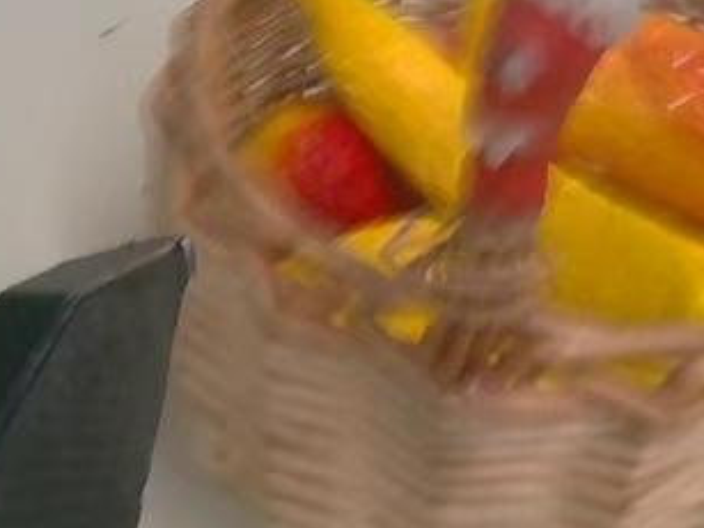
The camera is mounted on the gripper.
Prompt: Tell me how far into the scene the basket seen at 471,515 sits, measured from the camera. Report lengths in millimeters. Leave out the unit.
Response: 174

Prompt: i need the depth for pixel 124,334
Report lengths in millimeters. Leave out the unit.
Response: 84

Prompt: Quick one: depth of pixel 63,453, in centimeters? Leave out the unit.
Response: 7

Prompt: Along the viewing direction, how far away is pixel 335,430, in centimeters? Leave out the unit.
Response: 18

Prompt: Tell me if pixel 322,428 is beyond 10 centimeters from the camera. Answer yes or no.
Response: Yes.

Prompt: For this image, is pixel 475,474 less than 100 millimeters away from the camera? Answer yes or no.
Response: No.

